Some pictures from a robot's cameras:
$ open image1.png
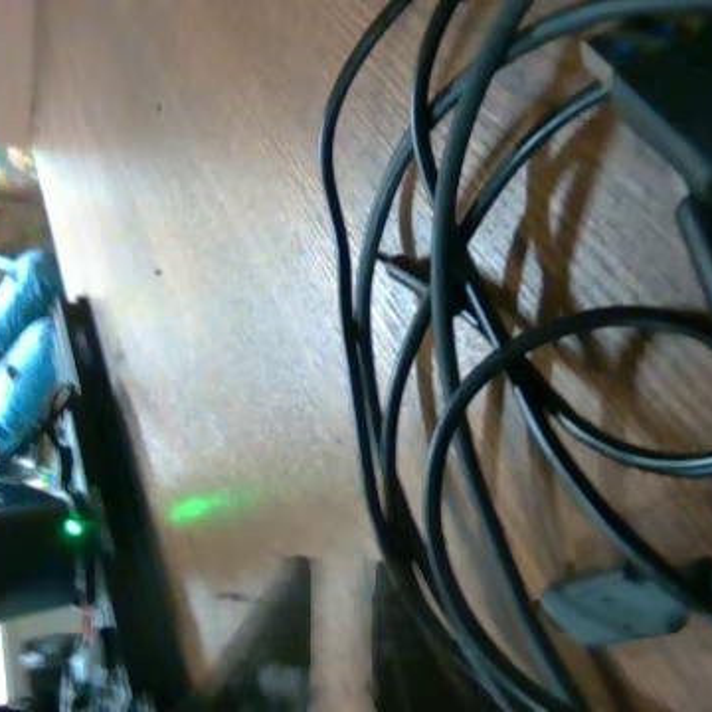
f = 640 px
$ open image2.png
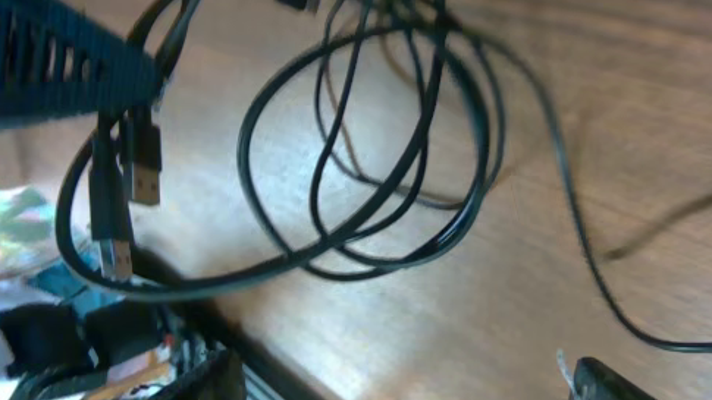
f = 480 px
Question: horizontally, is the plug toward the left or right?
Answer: Left.

